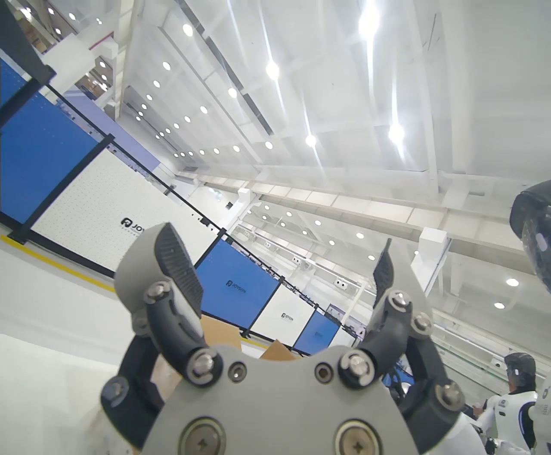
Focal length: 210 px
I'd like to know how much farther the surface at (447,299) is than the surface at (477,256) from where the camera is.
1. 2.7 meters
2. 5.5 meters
1.
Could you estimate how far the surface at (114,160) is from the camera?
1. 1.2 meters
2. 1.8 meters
2.
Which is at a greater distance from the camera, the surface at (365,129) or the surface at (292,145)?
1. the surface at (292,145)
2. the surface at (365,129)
1.
